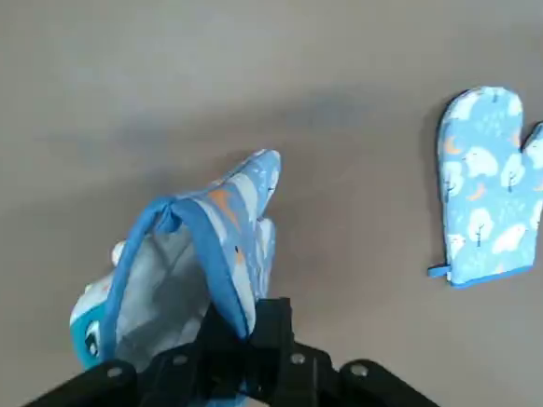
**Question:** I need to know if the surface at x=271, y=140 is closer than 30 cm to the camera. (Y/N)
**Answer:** N.

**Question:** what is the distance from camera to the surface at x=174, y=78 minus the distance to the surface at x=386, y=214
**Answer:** -8.6 cm.

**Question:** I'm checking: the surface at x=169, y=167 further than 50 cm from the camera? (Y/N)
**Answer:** N.

